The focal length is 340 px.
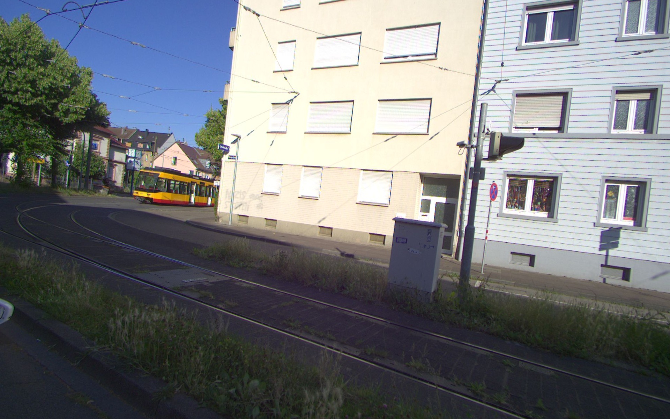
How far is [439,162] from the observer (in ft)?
45.7

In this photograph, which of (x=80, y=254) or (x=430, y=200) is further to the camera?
(x=430, y=200)

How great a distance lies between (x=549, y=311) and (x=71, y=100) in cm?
3227

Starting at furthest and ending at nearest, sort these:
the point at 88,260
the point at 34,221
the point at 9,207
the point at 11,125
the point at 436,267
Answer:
the point at 11,125, the point at 9,207, the point at 34,221, the point at 88,260, the point at 436,267

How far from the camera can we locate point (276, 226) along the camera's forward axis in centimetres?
1745

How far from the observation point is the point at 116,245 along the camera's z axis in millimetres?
8721

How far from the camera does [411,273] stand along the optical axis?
6022 millimetres

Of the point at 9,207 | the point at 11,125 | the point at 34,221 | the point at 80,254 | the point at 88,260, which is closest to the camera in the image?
the point at 88,260

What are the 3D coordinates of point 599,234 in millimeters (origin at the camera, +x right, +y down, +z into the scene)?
(8883, 516, 11628)

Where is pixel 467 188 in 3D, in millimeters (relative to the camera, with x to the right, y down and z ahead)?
(5049, -1132, 13305)

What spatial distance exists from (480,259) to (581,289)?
3513 millimetres

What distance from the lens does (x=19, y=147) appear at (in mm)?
24409

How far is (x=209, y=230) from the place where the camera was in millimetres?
16100

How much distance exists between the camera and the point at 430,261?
5.86m

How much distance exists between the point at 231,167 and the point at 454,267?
12621 mm

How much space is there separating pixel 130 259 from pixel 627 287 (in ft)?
46.8

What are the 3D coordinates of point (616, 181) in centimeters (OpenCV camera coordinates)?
(945, -121, 1164)

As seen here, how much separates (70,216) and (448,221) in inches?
605

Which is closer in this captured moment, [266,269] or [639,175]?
[266,269]

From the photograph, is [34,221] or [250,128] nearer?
[34,221]

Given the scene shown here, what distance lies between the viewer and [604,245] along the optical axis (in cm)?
1157

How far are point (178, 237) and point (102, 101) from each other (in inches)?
1153

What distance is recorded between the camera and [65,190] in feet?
95.7
